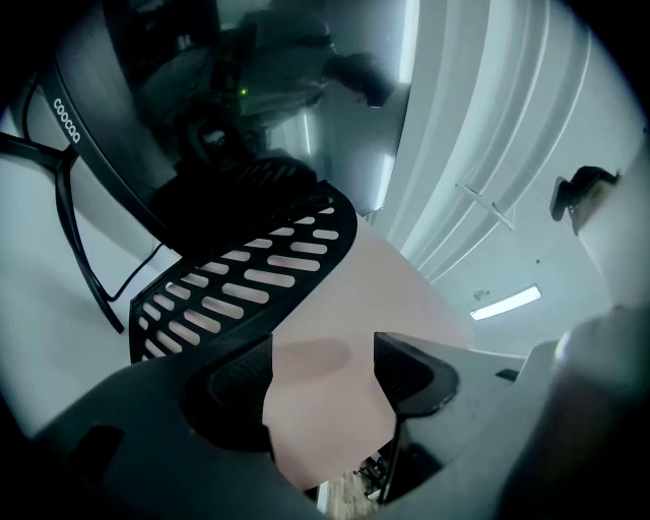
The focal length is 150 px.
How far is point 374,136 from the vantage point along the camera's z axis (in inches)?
6.86

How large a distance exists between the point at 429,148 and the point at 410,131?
0.228 meters

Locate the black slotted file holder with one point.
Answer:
(244,273)

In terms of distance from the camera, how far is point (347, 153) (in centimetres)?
17.7

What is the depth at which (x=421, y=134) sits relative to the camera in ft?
1.814

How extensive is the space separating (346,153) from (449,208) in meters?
1.108

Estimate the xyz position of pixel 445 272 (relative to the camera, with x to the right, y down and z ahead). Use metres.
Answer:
(1.028, 0.122, 1.133)

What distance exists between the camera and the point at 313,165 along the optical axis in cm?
16.3

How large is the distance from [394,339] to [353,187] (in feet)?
0.741

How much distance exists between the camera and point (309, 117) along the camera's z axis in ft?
0.384

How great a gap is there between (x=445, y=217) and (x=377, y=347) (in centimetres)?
126.0

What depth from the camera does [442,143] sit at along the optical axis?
0.627m

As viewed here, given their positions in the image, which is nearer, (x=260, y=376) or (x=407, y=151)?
(x=260, y=376)

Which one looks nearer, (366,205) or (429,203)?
(366,205)

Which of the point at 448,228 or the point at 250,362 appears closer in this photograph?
the point at 250,362

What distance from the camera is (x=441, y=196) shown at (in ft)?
2.881

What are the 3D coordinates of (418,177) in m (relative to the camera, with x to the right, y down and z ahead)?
(0.632, -0.560, 0.886)

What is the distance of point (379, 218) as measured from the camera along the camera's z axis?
1.193 meters
